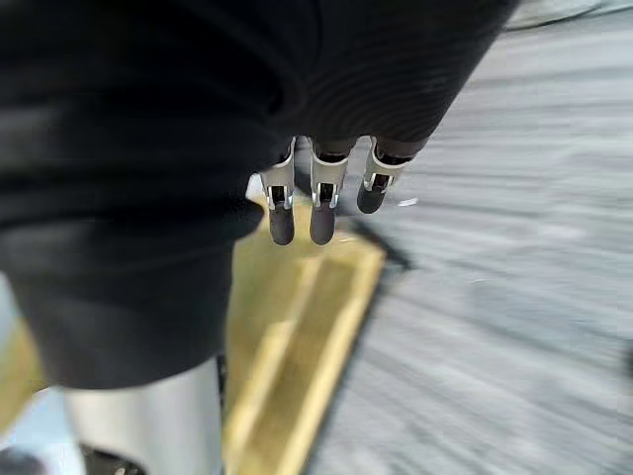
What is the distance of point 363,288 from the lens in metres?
0.567

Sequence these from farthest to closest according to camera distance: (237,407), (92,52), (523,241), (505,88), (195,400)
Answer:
(505,88)
(523,241)
(237,407)
(195,400)
(92,52)

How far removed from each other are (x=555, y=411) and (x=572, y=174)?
37.8 cm

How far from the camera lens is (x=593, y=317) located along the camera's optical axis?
0.435 meters

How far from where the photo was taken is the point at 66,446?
311 millimetres

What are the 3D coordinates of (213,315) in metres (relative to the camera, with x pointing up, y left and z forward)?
(-0.013, 0.019, 0.060)

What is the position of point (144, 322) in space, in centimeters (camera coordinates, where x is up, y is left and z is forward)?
(-1.2, 2.8, 5.0)

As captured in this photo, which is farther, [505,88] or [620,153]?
[505,88]

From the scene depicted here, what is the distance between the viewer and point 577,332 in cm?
44.3

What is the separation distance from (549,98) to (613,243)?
297 mm

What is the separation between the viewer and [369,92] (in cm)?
6.4

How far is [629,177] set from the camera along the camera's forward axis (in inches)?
17.66

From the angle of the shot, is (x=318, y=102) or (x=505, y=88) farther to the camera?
(x=505, y=88)

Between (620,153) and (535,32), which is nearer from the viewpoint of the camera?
(620,153)

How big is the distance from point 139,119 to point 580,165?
0.671 metres

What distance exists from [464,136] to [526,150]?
12.7 centimetres

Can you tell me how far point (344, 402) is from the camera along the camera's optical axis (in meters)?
0.647

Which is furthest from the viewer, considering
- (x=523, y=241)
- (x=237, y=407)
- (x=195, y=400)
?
(x=523, y=241)

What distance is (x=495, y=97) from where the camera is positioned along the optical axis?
619mm

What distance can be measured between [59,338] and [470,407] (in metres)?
0.606

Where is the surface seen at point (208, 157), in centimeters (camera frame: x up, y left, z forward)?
(1.5, 1.7, 5.0)

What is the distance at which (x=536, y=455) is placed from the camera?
1.419 feet

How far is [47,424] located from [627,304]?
0.757 meters
